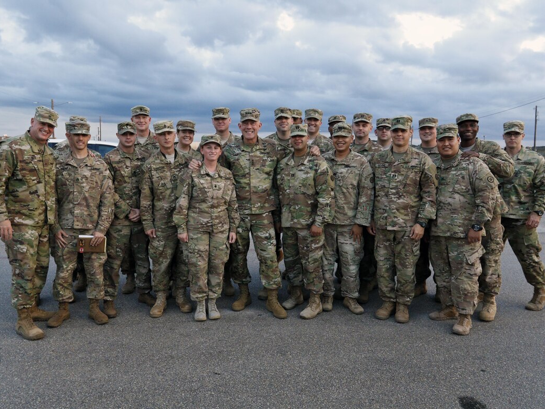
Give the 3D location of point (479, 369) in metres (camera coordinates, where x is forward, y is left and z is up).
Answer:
(3.07, -1.63, -1.30)

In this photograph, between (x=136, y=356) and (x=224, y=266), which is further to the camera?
(x=224, y=266)

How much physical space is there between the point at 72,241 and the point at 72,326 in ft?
2.74

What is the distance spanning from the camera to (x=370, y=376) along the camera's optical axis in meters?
2.94

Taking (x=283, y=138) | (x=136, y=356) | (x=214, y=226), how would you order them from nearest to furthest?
(x=136, y=356) → (x=214, y=226) → (x=283, y=138)

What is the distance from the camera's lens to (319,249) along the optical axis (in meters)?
4.21

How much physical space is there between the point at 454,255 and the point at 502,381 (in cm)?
129

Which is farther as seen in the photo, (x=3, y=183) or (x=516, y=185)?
(x=516, y=185)

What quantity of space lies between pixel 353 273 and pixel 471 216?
1.31 m

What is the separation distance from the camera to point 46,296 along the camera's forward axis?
4.58 metres

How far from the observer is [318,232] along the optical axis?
13.5 ft

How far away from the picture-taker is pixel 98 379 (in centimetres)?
282

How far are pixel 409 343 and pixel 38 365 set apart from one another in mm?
3120

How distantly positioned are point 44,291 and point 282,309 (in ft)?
9.80

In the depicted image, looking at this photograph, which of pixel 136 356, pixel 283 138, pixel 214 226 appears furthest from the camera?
pixel 283 138

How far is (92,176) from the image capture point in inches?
152

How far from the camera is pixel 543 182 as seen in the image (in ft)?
14.1

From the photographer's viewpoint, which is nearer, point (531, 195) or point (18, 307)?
point (18, 307)

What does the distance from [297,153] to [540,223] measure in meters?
8.17

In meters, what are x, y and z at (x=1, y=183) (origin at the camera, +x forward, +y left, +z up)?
(3.43, 2.43, 0.19)

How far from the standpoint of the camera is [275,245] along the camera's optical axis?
4313mm

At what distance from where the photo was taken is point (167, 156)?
428 centimetres

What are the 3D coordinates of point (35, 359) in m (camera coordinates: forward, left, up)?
(3.12, 1.93, -1.26)
